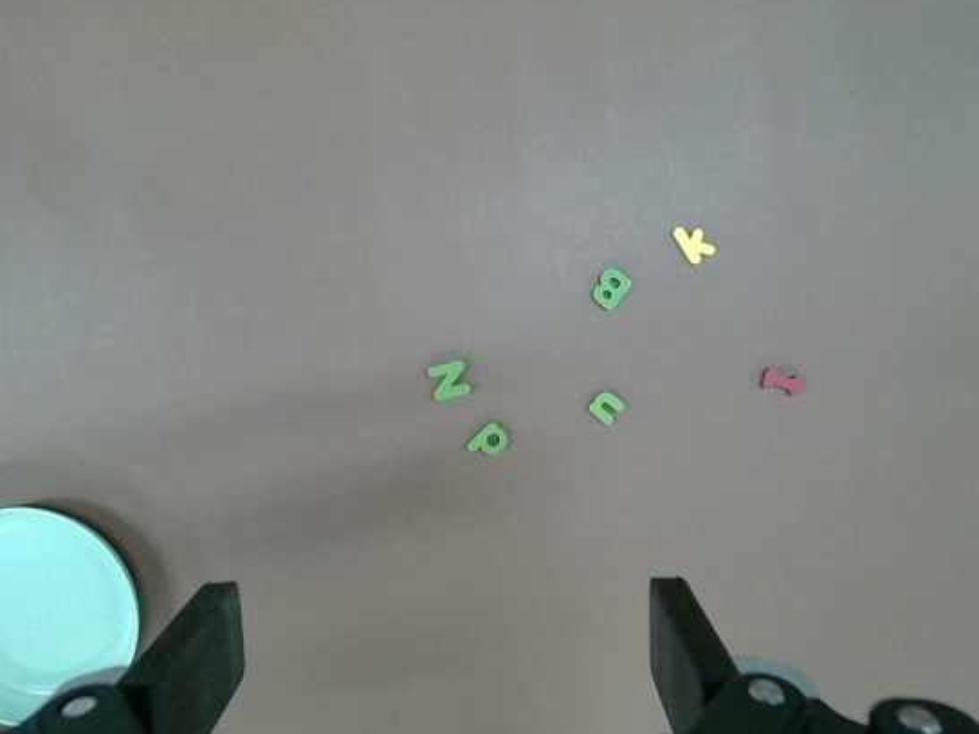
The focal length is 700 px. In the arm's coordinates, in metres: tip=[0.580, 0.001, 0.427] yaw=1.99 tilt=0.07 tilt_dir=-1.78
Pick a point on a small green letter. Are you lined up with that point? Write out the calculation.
Small green letter: at (610, 289)
Going straight down, the gripper lands at: (505, 371)
Error right in the picture ≈ 0.087 m
Error up in the picture ≈ 0.068 m
Picture right, in the arm's axes = (cos(yaw), sin(yaw)) = (cos(1.99), sin(1.99)) = (-0.407, 0.913)
Picture up, in the arm's axes = (-sin(yaw), cos(yaw)) = (-0.913, -0.407)
Move = error right * picture right + error up * picture up = 0.087 * (-0.407, 0.913) + 0.068 * (-0.913, -0.407) = (-0.097, 0.052) m
Goal = tip + move = (0.580, 0.001) + (-0.097, 0.052) = (0.483, 0.053) m
Length of the move = sqrt((-0.097)^2 + 0.052^2) = 0.110 m
Lined up (within 0.02 m)? 0.110 >= 0.02, so no
